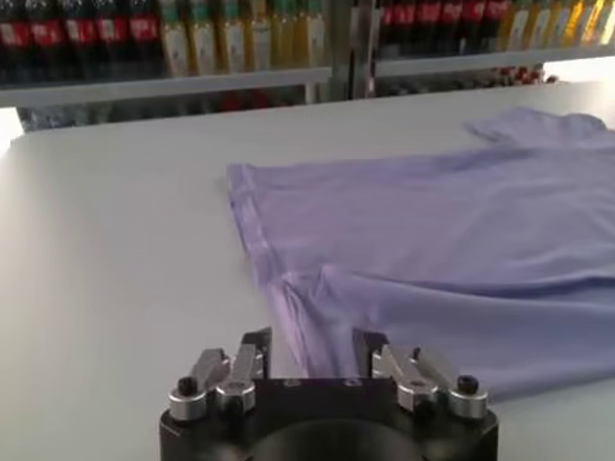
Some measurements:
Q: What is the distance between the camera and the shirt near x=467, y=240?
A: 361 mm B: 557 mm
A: A
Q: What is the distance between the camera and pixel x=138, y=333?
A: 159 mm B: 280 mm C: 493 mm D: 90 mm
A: B
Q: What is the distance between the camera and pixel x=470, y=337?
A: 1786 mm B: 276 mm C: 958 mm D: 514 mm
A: B
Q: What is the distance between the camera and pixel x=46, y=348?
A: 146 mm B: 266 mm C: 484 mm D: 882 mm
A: B
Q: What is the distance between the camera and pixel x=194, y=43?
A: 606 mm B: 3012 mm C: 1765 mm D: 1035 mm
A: D
